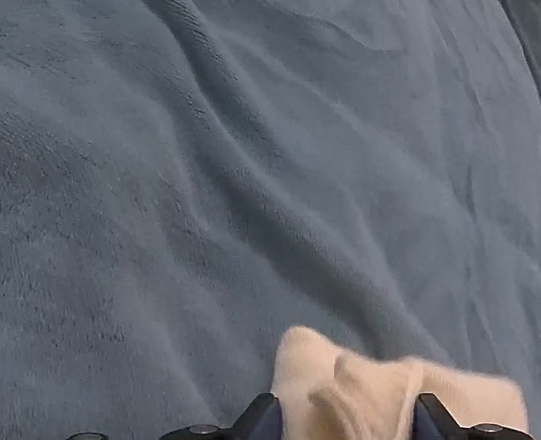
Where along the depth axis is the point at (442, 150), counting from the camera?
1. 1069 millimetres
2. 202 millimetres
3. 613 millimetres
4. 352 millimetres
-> 4.
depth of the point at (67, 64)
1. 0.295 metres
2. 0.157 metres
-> 2.
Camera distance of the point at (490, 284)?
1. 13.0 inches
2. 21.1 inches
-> 1.
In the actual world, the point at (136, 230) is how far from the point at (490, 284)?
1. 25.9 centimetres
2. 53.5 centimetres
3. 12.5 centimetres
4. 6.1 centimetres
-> 1.
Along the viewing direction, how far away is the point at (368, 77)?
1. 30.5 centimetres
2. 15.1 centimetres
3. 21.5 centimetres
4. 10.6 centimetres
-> 1.
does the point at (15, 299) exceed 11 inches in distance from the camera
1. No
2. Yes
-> 1.
